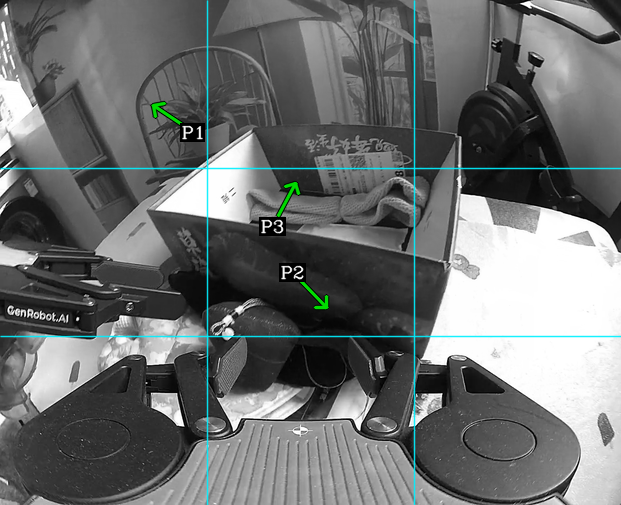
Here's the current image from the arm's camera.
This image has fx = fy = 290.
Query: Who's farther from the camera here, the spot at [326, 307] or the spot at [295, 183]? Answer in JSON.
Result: {"answer": "spot at [295, 183]"}
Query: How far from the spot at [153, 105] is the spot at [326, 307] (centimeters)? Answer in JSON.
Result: {"answer_cm": 80.0}
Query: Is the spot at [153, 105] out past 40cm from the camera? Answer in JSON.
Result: {"answer": true}
